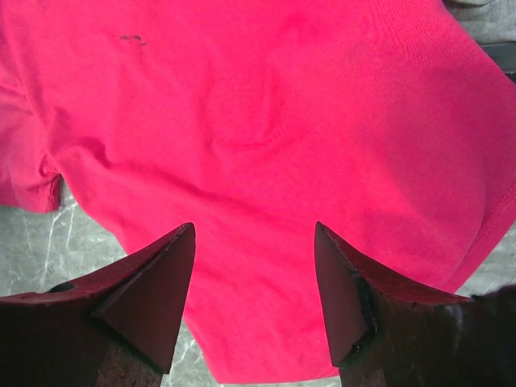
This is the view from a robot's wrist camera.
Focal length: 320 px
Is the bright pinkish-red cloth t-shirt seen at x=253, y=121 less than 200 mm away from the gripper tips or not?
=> Yes.
